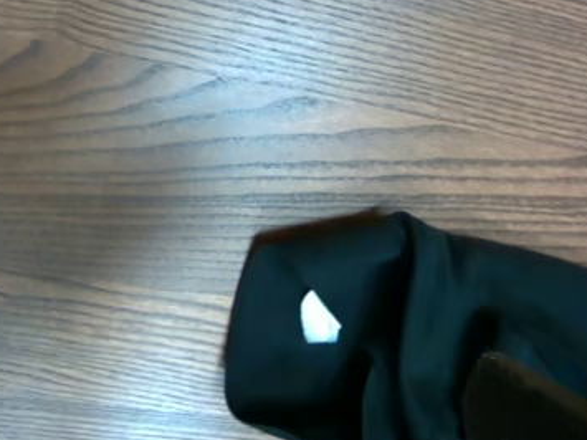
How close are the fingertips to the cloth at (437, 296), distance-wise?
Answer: Approx. 25.9 cm
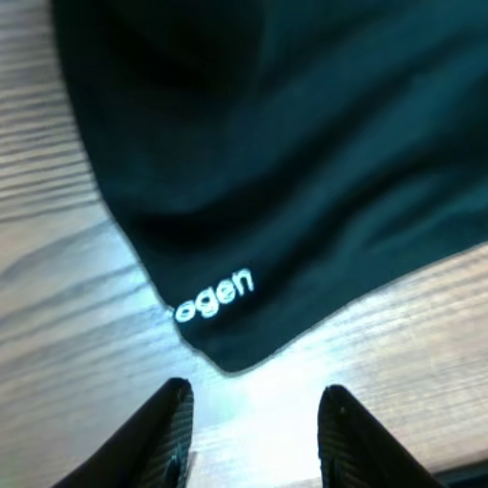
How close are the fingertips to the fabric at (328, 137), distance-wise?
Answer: Approx. 7.7 cm
